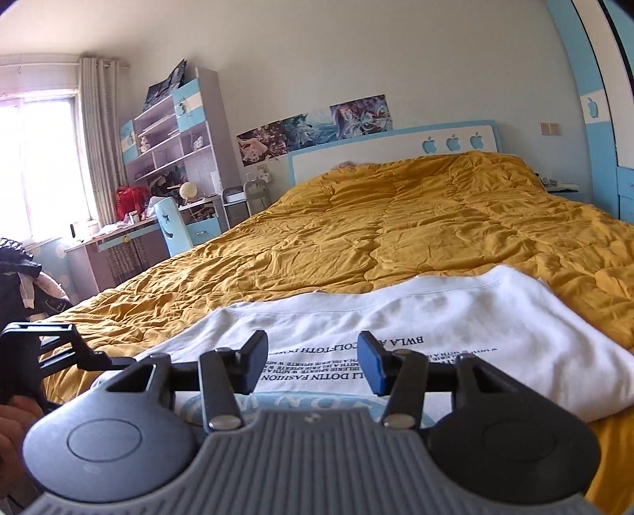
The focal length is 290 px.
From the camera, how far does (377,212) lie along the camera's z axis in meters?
1.25

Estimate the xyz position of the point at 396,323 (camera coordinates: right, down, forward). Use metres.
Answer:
(0.088, 0.060, 0.300)

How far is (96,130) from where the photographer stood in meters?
2.00

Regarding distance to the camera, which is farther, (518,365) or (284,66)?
(284,66)

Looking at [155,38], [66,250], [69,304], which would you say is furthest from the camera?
[155,38]

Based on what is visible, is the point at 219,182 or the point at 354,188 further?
the point at 219,182

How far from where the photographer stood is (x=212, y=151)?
204.5 cm

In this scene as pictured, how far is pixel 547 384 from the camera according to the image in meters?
0.14

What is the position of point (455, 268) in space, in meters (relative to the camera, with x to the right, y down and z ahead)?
(0.237, 0.003, 0.454)

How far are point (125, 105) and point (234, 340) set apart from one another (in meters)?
3.28

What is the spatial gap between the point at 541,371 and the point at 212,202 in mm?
2193

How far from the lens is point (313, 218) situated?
1.40 m

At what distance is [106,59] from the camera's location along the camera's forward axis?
196.2cm

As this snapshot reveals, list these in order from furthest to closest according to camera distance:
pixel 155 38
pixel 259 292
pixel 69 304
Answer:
pixel 155 38
pixel 69 304
pixel 259 292

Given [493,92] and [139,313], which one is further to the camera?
[493,92]

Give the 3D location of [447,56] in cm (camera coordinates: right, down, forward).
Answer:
(93.6, -146.5, 151.6)

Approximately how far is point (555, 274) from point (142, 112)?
3.19 m

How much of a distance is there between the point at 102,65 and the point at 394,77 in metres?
2.83

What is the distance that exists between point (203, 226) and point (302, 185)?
820mm

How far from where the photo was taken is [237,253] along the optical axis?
96.1cm

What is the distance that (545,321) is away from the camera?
21.0cm

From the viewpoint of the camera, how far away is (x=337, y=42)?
1.72 meters

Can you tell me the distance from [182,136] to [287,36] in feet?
3.90
